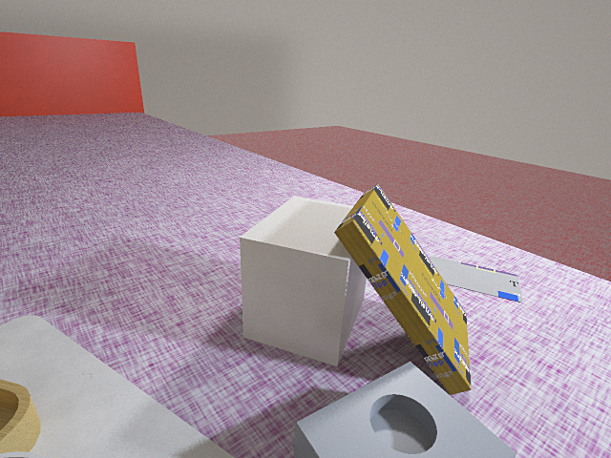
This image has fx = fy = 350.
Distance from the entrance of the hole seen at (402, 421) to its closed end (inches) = 0.4
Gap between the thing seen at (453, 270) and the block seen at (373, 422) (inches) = 6.1
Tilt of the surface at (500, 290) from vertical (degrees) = 90
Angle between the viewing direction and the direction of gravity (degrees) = 66
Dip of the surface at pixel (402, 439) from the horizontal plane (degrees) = 0
